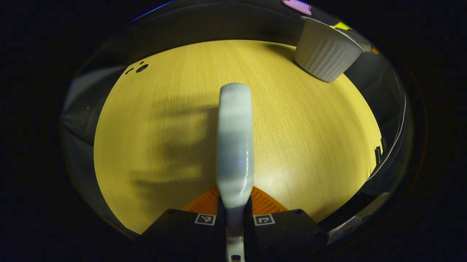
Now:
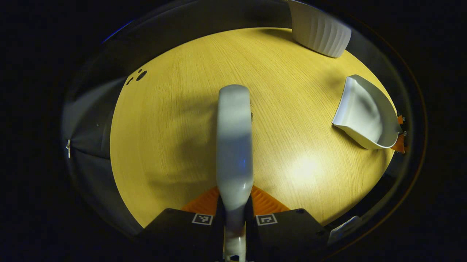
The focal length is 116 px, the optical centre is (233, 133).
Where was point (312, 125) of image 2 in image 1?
[289, 143]
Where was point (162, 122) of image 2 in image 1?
[154, 119]
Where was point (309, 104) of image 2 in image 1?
[290, 124]
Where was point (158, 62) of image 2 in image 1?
[161, 58]
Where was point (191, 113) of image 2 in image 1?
[183, 116]
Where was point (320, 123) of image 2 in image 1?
[297, 143]
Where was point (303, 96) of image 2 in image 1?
[286, 117]
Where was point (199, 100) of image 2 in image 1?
[193, 105]
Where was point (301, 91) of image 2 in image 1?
[286, 112]
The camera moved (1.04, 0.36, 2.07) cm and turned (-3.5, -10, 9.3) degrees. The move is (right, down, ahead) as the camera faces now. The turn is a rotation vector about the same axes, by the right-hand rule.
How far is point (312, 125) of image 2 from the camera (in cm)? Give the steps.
Same point in image 1: (289, 143)
Lens distortion: too large to triangulate
Depth by eye: about 14.9 cm
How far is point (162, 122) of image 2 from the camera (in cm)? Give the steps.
Same point in image 1: (154, 119)
Lens distortion: too large to triangulate
Depth by eye: about 18.6 cm
